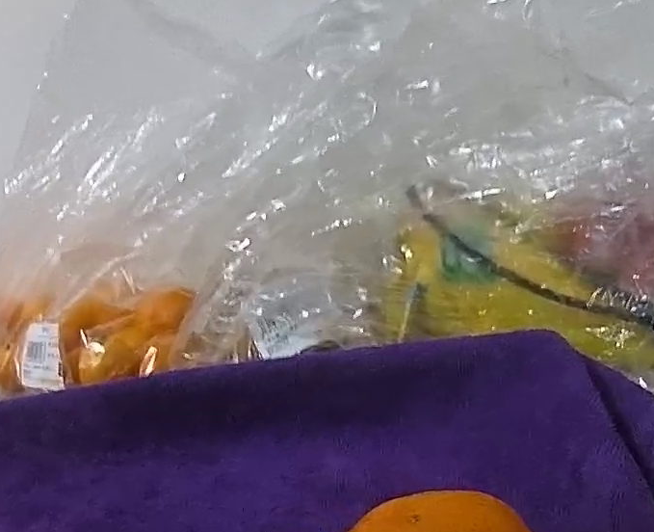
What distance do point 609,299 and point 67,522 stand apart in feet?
0.80

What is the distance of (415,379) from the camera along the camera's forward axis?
0.21m

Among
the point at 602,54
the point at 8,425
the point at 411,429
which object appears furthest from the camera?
the point at 8,425

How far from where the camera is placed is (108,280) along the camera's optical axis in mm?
325

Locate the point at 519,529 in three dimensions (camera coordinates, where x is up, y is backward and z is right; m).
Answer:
(-0.049, -0.099, 0.036)

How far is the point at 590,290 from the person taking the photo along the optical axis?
0.23 m

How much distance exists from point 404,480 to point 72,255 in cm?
23.6

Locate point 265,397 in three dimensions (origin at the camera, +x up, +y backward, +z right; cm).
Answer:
(-5.0, -22.7, -2.5)

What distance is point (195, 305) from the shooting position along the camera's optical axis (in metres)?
0.30

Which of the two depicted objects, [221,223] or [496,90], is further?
[221,223]

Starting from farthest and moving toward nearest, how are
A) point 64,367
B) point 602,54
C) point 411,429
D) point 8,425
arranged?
point 64,367 > point 8,425 > point 411,429 > point 602,54

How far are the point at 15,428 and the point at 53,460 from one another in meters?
0.03

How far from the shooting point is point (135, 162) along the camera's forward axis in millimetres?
321

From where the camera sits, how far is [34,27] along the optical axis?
0.35 m

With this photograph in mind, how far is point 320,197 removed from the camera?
0.29 metres

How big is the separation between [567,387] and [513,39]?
12.0 cm

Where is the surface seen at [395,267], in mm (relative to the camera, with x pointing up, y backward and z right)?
(-1, -260, 30)

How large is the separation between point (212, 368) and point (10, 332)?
0.20m

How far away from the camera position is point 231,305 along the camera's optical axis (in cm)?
28.2

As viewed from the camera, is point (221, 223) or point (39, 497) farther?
point (221, 223)

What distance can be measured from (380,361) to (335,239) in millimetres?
75

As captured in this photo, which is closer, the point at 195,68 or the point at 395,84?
the point at 395,84

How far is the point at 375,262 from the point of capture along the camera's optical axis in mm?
264
